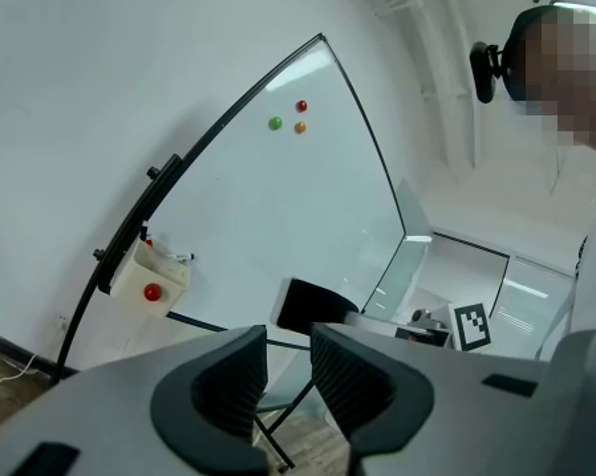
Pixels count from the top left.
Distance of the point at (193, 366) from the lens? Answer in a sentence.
The depth is 0.06 m.
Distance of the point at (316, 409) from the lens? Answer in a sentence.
The depth is 1.59 m.
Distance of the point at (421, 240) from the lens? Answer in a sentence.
The depth is 1.91 m.
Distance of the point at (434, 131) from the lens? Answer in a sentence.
The depth is 2.05 m.
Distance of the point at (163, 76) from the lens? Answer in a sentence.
The depth is 0.48 m.
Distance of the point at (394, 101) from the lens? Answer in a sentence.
The depth is 1.44 m.
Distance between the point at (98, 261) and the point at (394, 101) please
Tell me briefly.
Somewhere around 2.09 m.
